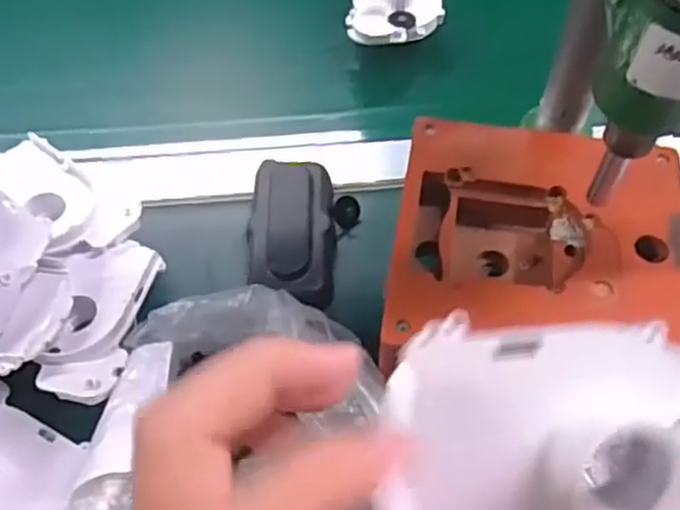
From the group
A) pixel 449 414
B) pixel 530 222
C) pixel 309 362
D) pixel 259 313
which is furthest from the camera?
pixel 530 222

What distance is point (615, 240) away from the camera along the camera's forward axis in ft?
1.201

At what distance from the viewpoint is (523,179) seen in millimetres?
397

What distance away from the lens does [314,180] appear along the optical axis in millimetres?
456

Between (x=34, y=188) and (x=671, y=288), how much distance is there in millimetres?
355

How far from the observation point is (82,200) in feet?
1.414

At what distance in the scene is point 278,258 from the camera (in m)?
0.422

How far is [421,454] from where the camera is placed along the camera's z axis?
0.179m

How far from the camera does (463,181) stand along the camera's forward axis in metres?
0.395

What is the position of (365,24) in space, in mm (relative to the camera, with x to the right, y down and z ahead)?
(19, -163, 524)

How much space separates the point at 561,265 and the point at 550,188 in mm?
44

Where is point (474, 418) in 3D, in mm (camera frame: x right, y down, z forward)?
(34, 42, 179)

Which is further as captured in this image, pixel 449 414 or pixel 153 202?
pixel 153 202

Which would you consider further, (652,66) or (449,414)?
(652,66)

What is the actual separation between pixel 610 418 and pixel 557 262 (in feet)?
0.691

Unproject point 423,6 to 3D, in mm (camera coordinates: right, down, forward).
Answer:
(61, -181, 538)

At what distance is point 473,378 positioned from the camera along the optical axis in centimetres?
18.0

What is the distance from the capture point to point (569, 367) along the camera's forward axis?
0.587ft

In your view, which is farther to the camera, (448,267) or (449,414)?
(448,267)

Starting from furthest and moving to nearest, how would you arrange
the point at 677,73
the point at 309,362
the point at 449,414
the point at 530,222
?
1. the point at 530,222
2. the point at 677,73
3. the point at 449,414
4. the point at 309,362

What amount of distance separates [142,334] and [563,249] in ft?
0.750

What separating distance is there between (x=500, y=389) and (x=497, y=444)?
0.014 m

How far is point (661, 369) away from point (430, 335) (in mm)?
59
